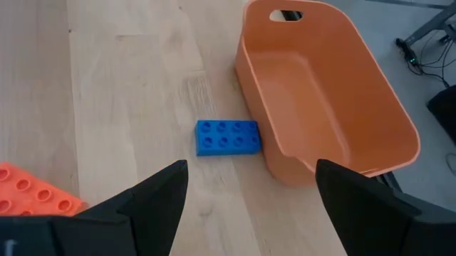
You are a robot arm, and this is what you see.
* **the blue block located at x=226, y=137 width estimate:** 3.4 centimetres
* **est. length of the blue block located at x=226, y=137:** 6.4 centimetres
* **camera depth of the orange block located at x=30, y=198:** 16.1 centimetres
* **closer to viewer the blue block located at x=226, y=137 vs the orange bin:** The blue block
